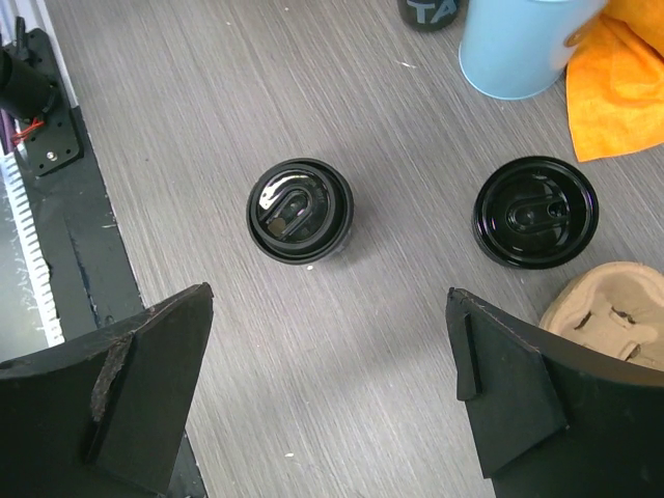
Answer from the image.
The distance between the lens and the pulp tray located at x=607, y=306 is 34.2 cm.
The picture puts the point at x=308, y=403 at a depth of 40.3 cm.
The z-distance from the camera to the point at x=639, y=46 is 37.8 cm.
